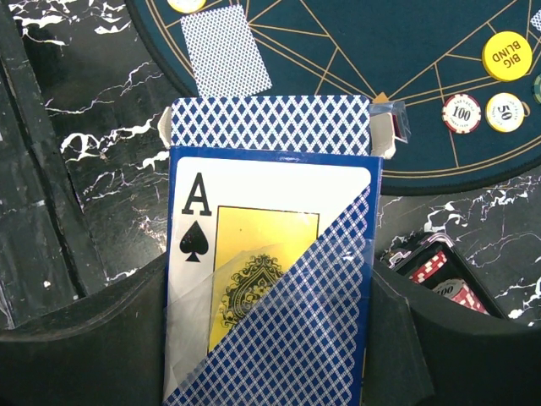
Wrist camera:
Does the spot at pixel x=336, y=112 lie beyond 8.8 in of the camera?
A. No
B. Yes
A
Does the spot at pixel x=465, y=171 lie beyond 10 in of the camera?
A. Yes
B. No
A
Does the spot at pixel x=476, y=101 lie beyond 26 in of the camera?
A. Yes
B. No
B
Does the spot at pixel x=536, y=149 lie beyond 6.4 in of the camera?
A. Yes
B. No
A
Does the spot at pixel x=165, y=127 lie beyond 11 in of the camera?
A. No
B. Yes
A
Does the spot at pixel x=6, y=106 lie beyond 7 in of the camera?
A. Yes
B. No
A
